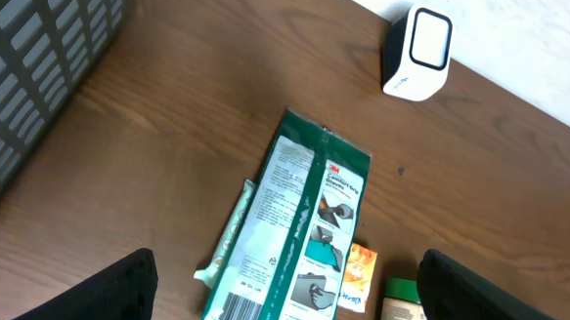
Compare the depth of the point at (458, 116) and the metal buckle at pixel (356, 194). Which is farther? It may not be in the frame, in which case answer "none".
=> none
I'd like the distance from the camera to the packet at pixel (302, 237). In cm, please. Round it. It may not be in the frame, in which case answer "none".
=> about 36 cm
